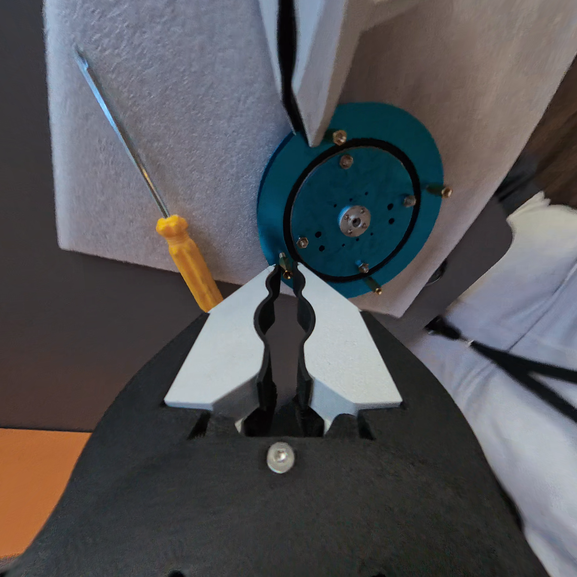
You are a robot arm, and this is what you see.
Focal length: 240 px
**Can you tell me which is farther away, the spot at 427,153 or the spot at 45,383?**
spot at 45,383

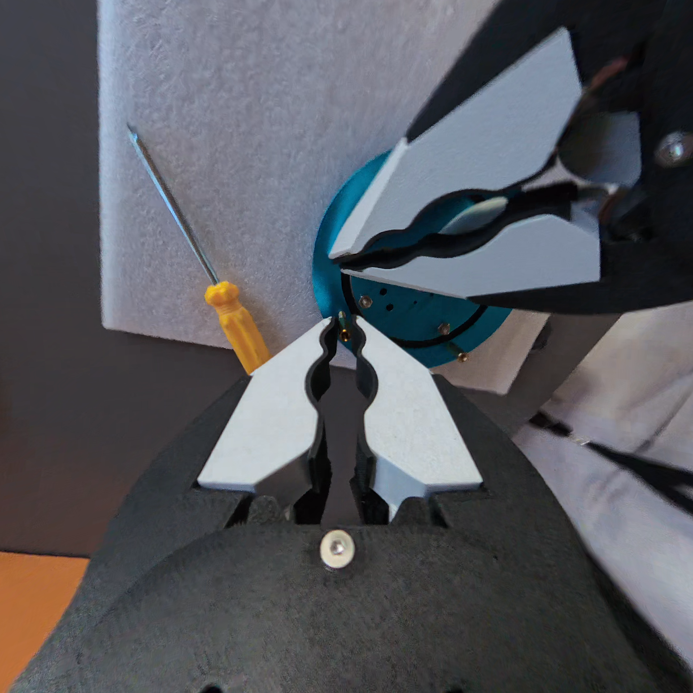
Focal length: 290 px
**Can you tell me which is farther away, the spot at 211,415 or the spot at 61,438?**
spot at 61,438

